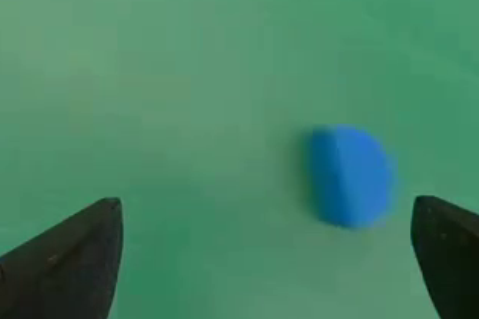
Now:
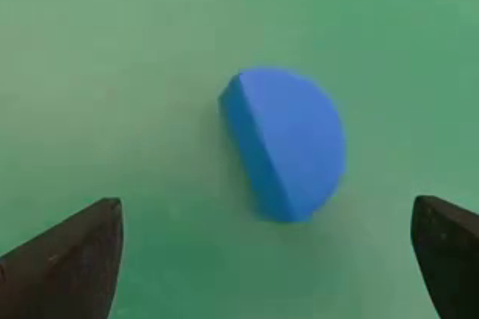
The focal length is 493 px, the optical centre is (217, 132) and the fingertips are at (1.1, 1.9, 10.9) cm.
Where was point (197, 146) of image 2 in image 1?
[278, 171]
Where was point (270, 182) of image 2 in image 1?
[339, 202]
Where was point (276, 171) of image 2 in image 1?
[347, 196]
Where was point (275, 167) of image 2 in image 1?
[346, 193]
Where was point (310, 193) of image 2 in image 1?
[367, 212]
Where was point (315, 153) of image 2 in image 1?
[374, 183]
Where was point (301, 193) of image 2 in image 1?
[361, 211]
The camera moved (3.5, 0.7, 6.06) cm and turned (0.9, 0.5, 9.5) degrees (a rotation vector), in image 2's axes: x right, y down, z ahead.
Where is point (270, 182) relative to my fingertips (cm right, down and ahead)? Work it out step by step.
In image 1: (339, 202)
Lens distortion: small
With the camera's turn undone = (339, 202) rotated by (-0.9, -0.5, -9.5) degrees = (345, 189)
Parallax in x = 345 - 270 = 75 px
Pixels from centre = 345 - 217 = 128 px
Depth = (focal length · move right - pixels from centre · move ahead) / parallax = (493 · 3.5 - 128 · 6.06) / 75 = (1725.5 - 775.68) / 75 = 949.82 / 75 = 12.7 cm
Right of the camera = (x - centre x) · depth / focal length = (270 - 217) · 12.7 / 493 = 1.4 cm
Down from the camera = (y - centre y) · depth / focal length = (182 - 132) · 12.7 / 493 = 1.3 cm
Offset = (right, down, depth) - fingertips = (1.4, 1.3, 12.7) - (1.1, 1.9, 10.9) = (0.3, -0.6, 1.8) cm
Would the fingertips close on that exact spot? no
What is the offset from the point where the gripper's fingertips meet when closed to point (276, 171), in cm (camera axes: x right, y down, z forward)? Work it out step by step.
In image 1: (347, 196)
Lens distortion: small
With the camera's turn undone = (347, 196) rotated by (-0.9, -0.5, -9.5) degrees = (352, 182)
Parallax in x = 352 - 276 = 76 px
Pixels from centre = 352 - 217 = 135 px
Depth = (focal length · move right - pixels from centre · move ahead) / parallax = (493 · 3.5 - 135 · 6.06) / 76 = (1725.5 - 818.1) / 76 = 907.4 / 76 = 11.9 cm
Right of the camera = (x - centre x) · depth / focal length = (276 - 217) · 11.9 / 493 = 1.4 cm
Down from the camera = (y - centre y) · depth / focal length = (171 - 132) · 11.9 / 493 = 0.9 cm
Offset = (right, down, depth) - fingertips = (1.4, 0.9, 11.9) - (1.1, 1.9, 10.9) = (0.3, -1.0, 1.0) cm
Would the fingertips close on that exact spot? maybe
